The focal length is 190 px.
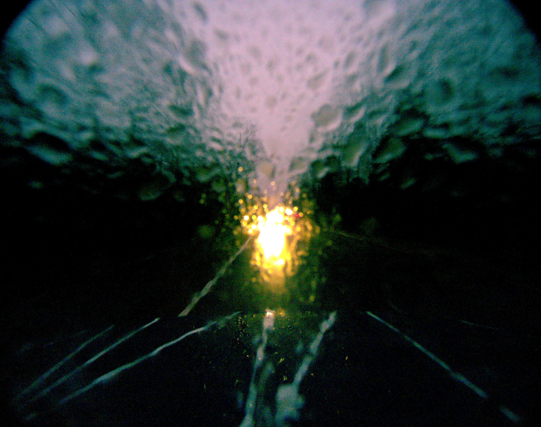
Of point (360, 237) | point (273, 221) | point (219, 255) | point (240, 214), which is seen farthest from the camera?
point (240, 214)

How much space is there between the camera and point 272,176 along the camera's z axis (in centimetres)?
4152

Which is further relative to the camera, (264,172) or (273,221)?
(264,172)

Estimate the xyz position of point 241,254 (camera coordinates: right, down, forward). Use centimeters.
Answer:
(-129, 166, 806)

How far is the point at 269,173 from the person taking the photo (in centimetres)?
3824

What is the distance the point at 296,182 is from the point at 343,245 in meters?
50.0

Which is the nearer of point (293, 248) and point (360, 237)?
point (293, 248)

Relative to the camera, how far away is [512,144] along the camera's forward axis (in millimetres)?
20583

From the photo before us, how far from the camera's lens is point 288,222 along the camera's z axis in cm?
2960

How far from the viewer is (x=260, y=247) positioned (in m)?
9.54

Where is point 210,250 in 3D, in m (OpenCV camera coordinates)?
(-3.10, 1.76, 9.65)

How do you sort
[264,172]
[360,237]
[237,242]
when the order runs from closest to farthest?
[237,242], [360,237], [264,172]

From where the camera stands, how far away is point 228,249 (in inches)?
365

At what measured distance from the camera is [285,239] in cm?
1240

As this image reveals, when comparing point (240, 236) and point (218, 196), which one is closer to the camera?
point (240, 236)

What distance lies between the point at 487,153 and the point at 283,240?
13.4 metres

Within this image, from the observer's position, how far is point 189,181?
22903 mm

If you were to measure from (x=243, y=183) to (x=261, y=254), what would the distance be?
93.5ft

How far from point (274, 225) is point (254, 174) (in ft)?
145

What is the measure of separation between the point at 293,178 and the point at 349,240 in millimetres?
44849

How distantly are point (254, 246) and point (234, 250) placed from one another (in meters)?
1.17

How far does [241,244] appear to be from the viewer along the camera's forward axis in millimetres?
11023

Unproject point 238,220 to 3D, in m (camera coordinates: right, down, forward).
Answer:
(-8.78, 1.31, 50.98)
